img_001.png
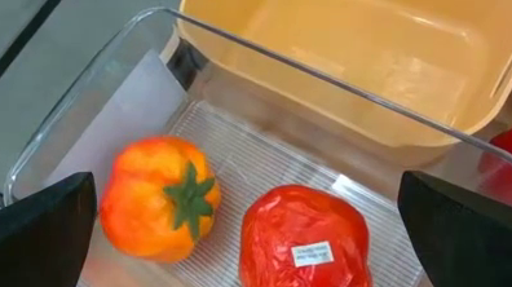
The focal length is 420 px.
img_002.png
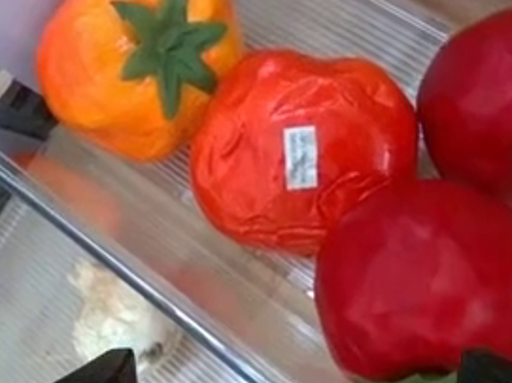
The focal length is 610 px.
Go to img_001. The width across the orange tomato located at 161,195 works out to 69mm.
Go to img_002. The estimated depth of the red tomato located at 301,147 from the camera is 198mm.
